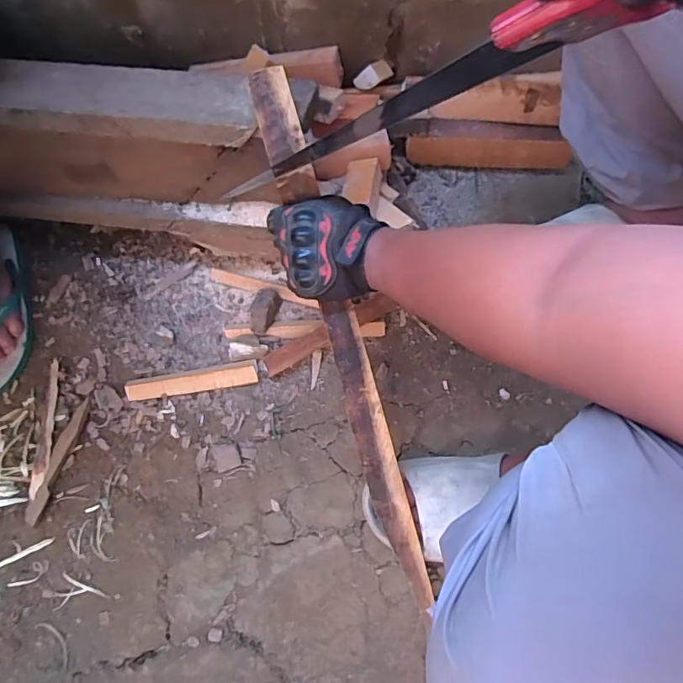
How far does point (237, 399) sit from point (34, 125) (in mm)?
406

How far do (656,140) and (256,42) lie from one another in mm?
555

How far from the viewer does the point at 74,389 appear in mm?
667

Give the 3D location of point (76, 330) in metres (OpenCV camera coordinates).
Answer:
(-0.378, -0.015, 0.692)

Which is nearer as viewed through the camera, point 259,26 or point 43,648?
point 43,648

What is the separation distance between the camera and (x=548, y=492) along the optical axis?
0.638 ft

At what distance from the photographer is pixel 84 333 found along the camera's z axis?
2.270 feet

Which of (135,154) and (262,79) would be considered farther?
(135,154)

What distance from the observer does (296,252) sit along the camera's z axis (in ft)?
1.598

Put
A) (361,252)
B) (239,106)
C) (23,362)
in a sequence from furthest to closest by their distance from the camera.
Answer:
(23,362) > (239,106) > (361,252)

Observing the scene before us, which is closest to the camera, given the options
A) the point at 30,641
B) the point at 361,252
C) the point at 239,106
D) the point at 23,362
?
the point at 361,252

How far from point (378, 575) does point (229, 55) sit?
77.2cm

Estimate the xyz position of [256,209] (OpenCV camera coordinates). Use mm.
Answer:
(-110, -171, 626)

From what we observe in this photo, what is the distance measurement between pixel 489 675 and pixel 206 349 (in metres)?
0.593

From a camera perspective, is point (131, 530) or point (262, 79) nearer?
point (262, 79)

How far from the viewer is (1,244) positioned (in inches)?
28.08

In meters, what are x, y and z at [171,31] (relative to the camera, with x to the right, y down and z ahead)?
(-0.250, -0.455, 0.711)

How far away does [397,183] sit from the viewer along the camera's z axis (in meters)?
0.735

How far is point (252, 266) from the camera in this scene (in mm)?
720

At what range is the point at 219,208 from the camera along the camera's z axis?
63.5 cm

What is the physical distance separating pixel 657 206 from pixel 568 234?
431 mm

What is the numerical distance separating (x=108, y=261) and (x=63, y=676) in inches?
21.53

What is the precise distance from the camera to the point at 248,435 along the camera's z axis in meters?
0.648
